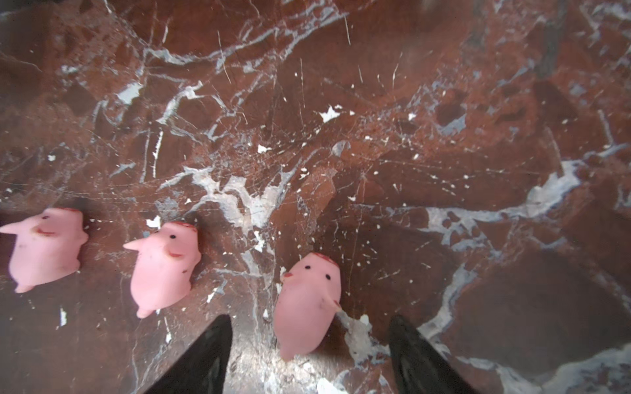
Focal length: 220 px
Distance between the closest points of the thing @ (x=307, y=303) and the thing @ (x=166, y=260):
5.5 cm
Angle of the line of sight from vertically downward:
11°
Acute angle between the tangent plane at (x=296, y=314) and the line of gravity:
82°
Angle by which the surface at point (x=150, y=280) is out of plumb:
84°
